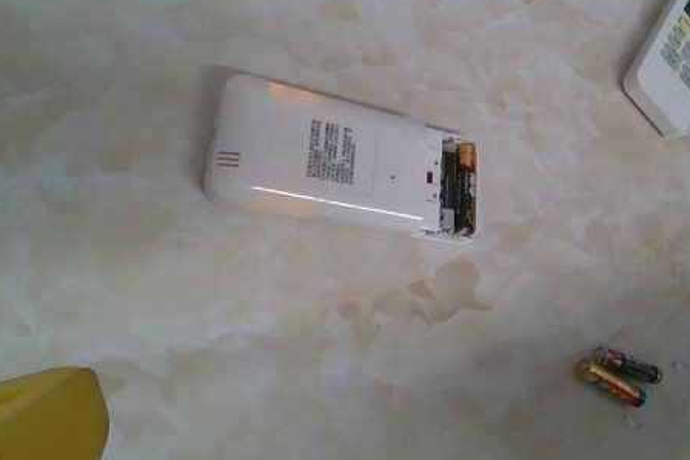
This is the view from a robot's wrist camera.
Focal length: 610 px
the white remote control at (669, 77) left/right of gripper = right
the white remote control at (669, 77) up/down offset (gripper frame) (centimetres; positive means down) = 3.8
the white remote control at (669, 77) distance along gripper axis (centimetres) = 30.9
